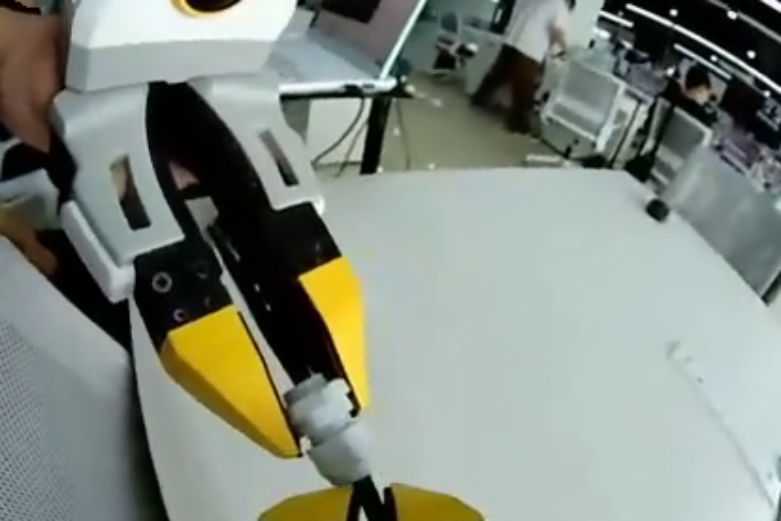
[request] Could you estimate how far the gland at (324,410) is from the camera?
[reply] Roughly 4.3 inches
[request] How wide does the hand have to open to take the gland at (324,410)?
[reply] Roughly 0.7 inches
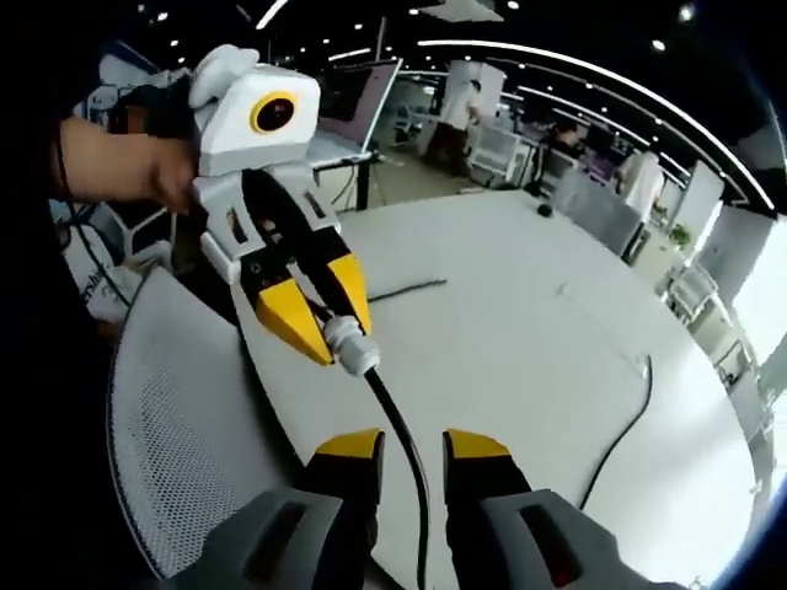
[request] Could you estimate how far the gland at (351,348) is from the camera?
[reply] Roughly 5.0 inches
